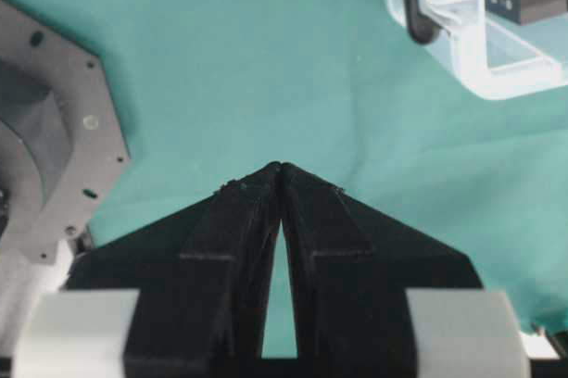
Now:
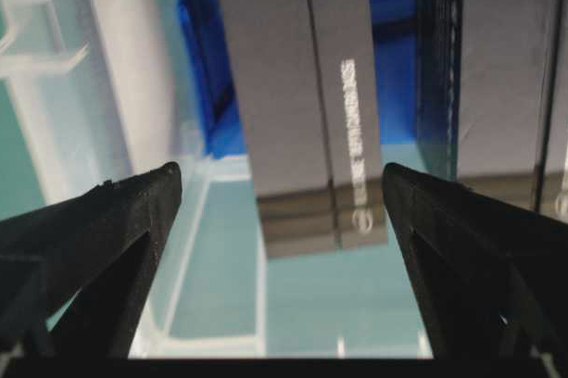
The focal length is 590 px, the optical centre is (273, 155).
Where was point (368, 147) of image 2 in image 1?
out of view
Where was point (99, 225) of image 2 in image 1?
on the gripper
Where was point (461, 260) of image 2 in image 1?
on the gripper
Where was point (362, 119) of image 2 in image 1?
out of view
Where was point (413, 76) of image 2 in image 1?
out of view
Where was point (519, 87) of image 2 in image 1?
out of view
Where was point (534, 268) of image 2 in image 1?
on the gripper
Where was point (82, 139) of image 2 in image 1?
out of view
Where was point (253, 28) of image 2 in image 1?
out of view
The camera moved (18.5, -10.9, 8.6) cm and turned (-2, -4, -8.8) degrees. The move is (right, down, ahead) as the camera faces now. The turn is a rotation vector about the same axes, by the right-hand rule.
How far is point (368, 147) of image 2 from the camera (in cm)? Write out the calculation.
In image 1: out of view, so can't triangulate
Depth ≈ 23.0 cm
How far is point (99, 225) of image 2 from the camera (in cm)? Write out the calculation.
In image 1: it moves with the camera, so can't triangulate
Depth ≈ 11.3 cm
